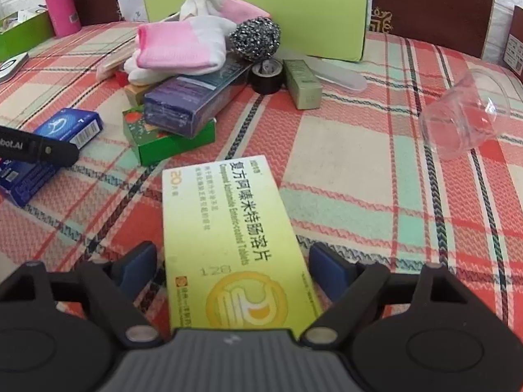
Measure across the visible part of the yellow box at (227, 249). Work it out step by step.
True span ≈ 6.5 cm
Opposite edges: (164, 255), (298, 244)
Span in pixels = √((298 − 164)² + (255 − 244)²) = 134 px
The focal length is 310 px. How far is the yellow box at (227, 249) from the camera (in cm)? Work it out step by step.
Depth = focal length × true span ÷ span in pixels = 310 × 6.5 ÷ 134 = 15.0 cm
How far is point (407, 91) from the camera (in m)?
0.27
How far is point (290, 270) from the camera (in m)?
0.13
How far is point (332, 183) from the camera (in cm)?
19.8
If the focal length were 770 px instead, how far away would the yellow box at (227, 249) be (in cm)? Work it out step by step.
Depth = focal length × true span ÷ span in pixels = 770 × 6.5 ÷ 134 = 37.4 cm
